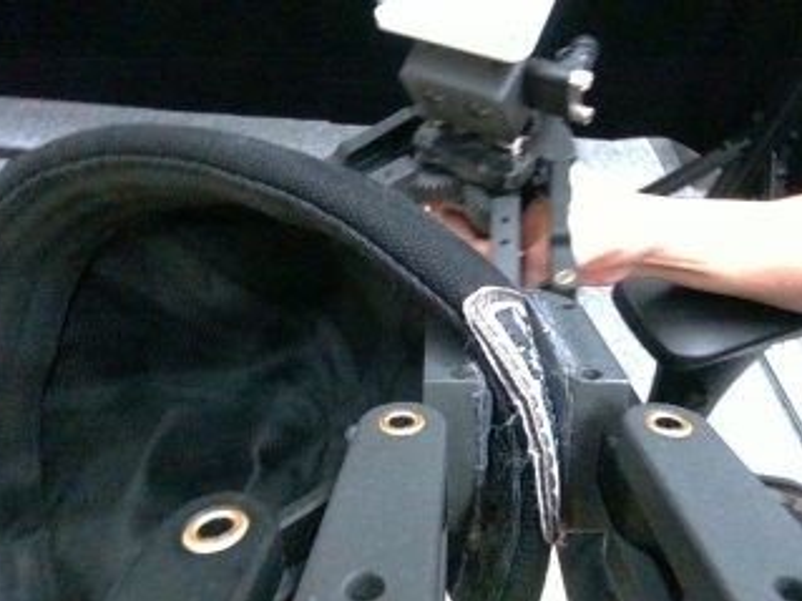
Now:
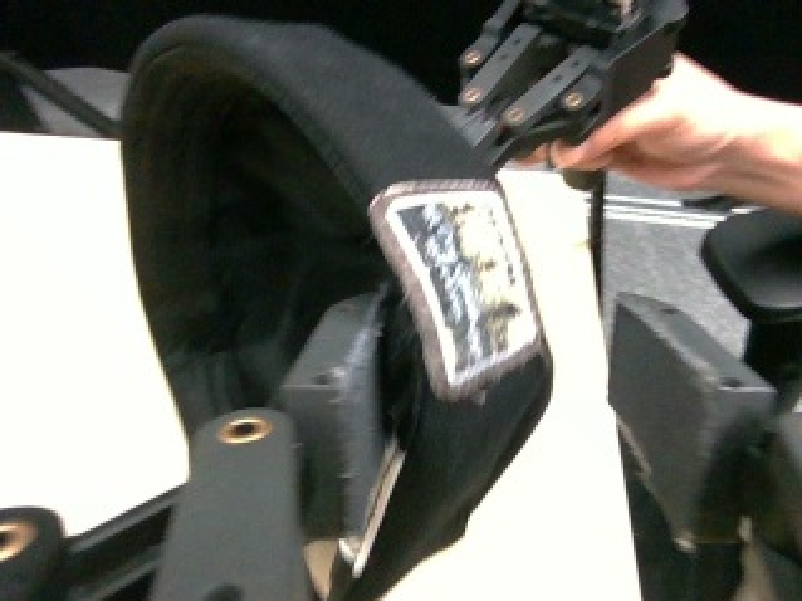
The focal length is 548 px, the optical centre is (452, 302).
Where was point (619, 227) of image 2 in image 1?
hidden
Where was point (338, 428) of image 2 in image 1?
moved
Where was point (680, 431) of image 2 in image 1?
on the gripper
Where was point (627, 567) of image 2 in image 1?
out of view
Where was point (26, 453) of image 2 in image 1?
out of view
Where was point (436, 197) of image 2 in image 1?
moved
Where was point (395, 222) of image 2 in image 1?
moved
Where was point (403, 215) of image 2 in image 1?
moved
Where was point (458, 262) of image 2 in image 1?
moved
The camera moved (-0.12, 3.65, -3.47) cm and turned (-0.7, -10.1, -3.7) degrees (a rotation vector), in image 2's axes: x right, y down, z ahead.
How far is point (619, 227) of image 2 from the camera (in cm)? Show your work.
Same point in image 1: hidden, so can't triangulate
Estimated depth ≈ 142.0 cm
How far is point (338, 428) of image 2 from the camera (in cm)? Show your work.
Same point in image 1: it moved, so can't triangulate
Estimated depth ≈ 7.4 cm
